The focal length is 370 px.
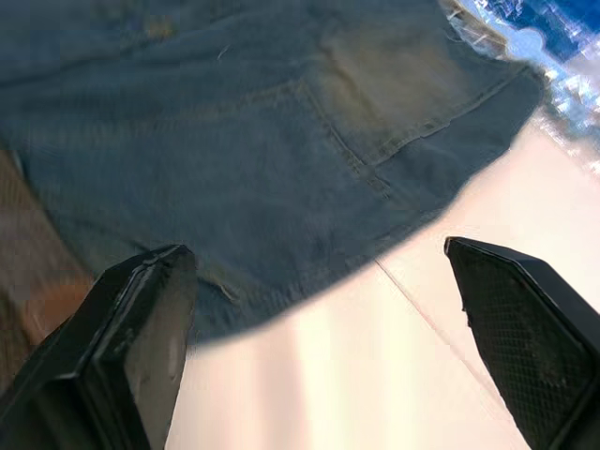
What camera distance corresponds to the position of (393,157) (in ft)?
0.957

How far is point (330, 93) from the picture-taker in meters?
0.313

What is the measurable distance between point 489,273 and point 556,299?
0.058ft

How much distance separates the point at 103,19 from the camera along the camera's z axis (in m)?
0.288

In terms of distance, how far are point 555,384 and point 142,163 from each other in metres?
0.238

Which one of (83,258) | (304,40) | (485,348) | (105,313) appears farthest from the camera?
(304,40)

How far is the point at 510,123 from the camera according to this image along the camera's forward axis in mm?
335

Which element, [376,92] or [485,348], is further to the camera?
[376,92]

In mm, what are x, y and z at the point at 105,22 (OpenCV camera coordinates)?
(-152, -156, 287)

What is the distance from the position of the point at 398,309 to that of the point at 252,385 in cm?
10.8

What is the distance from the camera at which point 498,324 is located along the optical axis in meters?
0.078

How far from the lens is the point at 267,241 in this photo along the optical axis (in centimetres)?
23.9

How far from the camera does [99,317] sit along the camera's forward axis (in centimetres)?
6.2

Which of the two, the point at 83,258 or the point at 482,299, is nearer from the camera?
the point at 482,299

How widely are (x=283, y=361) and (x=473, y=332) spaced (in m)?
0.145

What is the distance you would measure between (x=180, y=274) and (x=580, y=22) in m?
0.533

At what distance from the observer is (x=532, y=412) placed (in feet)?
0.224

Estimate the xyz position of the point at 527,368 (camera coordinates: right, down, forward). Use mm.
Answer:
(43, 28, 69)

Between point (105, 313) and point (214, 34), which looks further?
point (214, 34)

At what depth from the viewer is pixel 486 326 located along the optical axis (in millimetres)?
84

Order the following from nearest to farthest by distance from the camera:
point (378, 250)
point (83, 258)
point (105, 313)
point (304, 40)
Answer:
point (105, 313), point (83, 258), point (378, 250), point (304, 40)

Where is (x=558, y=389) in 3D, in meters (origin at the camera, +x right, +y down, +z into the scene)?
(0.044, 0.029, 0.062)

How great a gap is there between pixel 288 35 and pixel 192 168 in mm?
170
